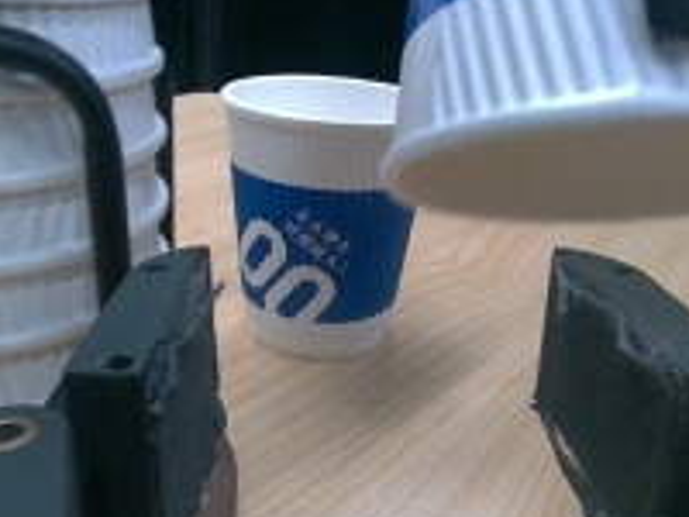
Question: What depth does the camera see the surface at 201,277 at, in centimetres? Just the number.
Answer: 10.3

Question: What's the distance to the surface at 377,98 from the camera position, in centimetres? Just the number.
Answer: 29.8

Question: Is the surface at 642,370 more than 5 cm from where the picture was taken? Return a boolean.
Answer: true

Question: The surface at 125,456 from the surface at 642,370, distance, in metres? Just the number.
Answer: 0.059

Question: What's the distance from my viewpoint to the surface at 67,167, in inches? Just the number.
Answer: 5.1

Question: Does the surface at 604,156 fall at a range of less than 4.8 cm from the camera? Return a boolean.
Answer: false

